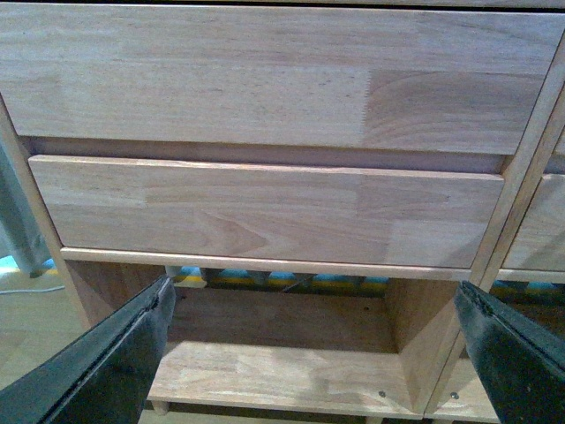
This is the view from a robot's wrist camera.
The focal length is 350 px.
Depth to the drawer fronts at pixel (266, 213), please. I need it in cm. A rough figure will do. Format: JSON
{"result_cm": 42}
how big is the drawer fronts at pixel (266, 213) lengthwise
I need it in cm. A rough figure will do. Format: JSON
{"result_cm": 54}
